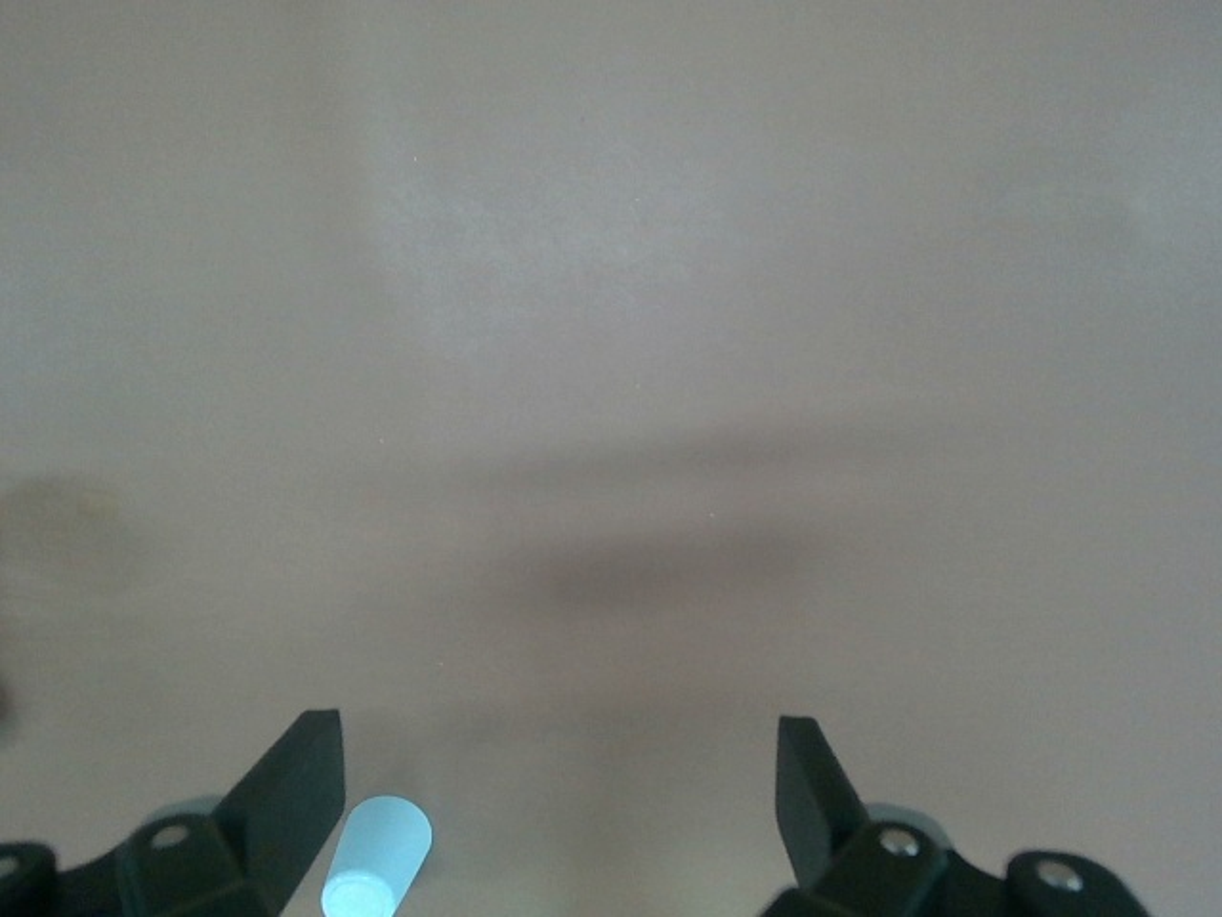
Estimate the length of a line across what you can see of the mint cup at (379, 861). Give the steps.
Physical size ≈ 6.6 cm
Opposite edges: (338, 848), (416, 874)
Size in the image = √((416 − 338)² + (874 − 848)²) = 82 px
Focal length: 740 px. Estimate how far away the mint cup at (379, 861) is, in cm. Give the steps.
Distance from the camera = focal length × physical size ÷ size in the image = 740 × 6.6 ÷ 82 = 59.6 cm
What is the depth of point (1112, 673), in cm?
61.7
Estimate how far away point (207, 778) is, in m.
0.63
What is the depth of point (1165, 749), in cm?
62.9
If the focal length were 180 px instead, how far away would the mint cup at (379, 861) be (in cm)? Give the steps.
Distance from the camera = focal length × physical size ÷ size in the image = 180 × 6.6 ÷ 82 = 14.5 cm
